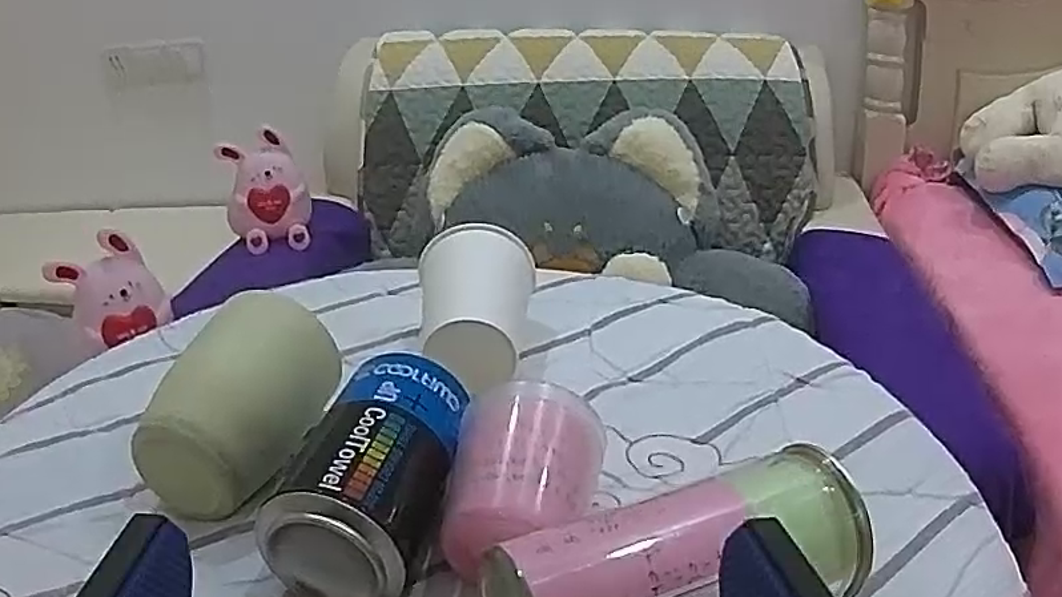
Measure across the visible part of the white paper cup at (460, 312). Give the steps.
Physical size ≈ 5.9 cm
Opposite edges: (421, 312), (527, 312)
Size in pixels = 527 − 421 = 106 px
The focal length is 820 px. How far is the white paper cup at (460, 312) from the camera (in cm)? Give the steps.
Distance from the camera = focal length × physical size ÷ size in pixels = 820 × 5.9 ÷ 106 = 45.6 cm
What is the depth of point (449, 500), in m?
0.33
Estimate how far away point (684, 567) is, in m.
0.25
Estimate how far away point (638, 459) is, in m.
0.40
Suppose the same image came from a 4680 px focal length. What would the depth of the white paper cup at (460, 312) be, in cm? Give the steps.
Distance from the camera = focal length × physical size ÷ size in pixels = 4680 × 5.9 ÷ 106 = 260.5 cm
